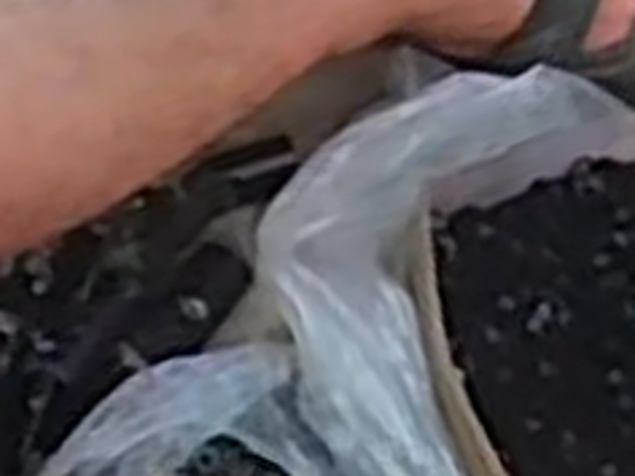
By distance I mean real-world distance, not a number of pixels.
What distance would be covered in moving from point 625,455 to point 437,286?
0.111 meters

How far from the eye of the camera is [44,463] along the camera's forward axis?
0.884 m

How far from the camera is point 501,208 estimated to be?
91.3cm

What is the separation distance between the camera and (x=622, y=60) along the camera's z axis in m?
0.971

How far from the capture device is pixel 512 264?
911 millimetres

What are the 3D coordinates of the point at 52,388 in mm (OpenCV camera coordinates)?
(-114, 65, 904)

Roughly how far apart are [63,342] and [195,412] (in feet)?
0.239

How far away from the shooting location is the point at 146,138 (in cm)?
77.3

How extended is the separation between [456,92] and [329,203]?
0.243ft

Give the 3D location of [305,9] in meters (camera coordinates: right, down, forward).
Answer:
(-0.005, -0.097, 0.876)

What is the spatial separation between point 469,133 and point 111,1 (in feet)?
0.601

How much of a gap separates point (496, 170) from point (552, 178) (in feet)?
0.091

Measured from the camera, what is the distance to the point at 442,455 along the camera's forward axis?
2.738 feet

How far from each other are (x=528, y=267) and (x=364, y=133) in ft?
0.307

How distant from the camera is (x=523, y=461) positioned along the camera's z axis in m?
0.883

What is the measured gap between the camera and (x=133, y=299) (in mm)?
928

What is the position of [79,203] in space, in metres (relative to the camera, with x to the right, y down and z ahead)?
(-0.086, -0.013, 0.756)

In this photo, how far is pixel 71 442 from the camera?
2.907ft
